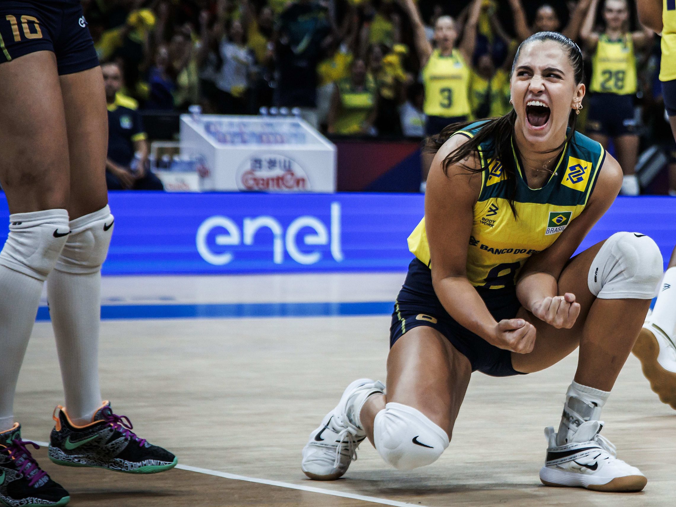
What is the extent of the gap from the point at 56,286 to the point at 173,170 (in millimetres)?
11018

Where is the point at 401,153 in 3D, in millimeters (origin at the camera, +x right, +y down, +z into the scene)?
(591, -923, 17184)

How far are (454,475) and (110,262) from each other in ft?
30.7

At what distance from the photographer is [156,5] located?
19.5 metres

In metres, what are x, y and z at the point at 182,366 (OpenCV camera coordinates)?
(-0.59, 0.43, 7.05)

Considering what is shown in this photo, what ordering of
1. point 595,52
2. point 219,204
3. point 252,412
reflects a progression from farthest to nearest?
point 595,52, point 219,204, point 252,412

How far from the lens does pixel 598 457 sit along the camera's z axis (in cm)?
424

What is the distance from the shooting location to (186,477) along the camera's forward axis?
169 inches

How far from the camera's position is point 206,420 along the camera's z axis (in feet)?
17.6

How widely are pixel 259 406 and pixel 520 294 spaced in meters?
1.44

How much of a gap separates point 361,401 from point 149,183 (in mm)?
10592

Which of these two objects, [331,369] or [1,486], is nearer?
[1,486]

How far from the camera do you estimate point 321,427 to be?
4.50m

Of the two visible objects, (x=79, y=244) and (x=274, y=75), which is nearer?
(x=79, y=244)

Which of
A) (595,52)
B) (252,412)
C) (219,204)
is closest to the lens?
(252,412)

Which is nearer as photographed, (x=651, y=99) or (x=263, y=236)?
(x=263, y=236)

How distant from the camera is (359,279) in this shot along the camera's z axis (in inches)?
533

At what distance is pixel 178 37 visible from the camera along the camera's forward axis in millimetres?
18277

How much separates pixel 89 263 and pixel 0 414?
527 millimetres

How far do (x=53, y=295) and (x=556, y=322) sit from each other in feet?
3.98

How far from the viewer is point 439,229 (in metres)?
4.35

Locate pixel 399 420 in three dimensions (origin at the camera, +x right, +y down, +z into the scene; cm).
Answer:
(13, 36, 401)

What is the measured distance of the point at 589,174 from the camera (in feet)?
14.7
